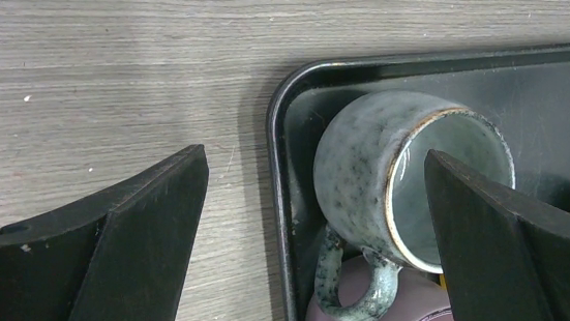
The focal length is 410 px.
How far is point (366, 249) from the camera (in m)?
0.199
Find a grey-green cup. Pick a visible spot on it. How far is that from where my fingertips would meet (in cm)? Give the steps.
Where the fingertips would meet: at (314, 155), depth ≈ 14.9 cm
Grey-green cup: at (375, 146), depth ≈ 18.6 cm
Ahead = object depth - fingertip depth = 18.6 - 14.9 = 3.7 cm
Right of the fingertips ≈ 2.7 cm
Down from the fingertips ≈ 0.0 cm
Distance = sqrt(ahead^2 + right^2 + down^2) = sqrt(3.7^2 + 2.7^2 + 0.0^2) = 4.6 cm
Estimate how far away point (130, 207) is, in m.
0.090
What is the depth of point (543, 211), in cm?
8.8
